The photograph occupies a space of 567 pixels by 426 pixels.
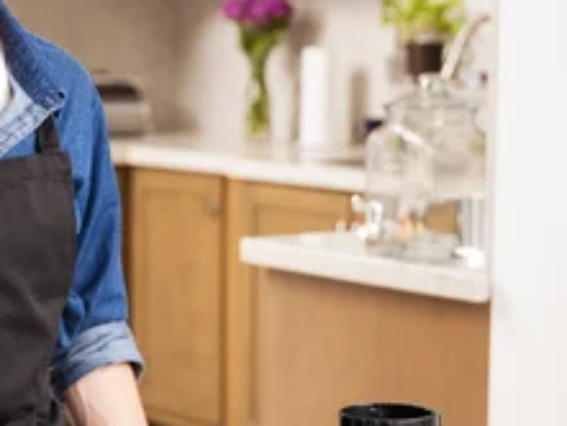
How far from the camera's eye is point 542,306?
11.0ft

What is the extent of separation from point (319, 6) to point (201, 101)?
75 cm

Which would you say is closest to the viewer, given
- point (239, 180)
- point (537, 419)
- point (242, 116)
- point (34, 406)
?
point (34, 406)

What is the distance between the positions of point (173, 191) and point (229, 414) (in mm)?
682

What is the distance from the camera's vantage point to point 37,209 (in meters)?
1.95

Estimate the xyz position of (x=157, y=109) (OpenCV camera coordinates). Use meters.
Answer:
(-0.44, -0.36, 6.77)

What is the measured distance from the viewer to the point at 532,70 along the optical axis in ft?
11.0

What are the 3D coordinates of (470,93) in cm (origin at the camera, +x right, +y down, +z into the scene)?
(36, -23, 375)

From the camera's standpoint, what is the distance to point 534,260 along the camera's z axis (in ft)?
11.0

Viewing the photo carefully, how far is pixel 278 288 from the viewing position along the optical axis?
12.4 ft

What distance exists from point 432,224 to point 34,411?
1.77 m

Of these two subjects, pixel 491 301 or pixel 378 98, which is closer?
pixel 491 301

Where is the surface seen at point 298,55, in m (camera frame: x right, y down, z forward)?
(0.05, -0.50, 6.19)

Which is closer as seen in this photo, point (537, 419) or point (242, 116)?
point (537, 419)

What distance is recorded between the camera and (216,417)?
569cm

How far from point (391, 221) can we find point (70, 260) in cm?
170

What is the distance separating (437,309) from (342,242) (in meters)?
0.33

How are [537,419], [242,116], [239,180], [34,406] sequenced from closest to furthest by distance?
[34,406] → [537,419] → [239,180] → [242,116]

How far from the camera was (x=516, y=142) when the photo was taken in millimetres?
3380

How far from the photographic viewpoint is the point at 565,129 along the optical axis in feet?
10.8

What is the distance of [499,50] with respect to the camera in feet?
11.1

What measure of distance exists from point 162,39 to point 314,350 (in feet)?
10.6

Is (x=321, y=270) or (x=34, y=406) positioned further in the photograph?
(x=321, y=270)
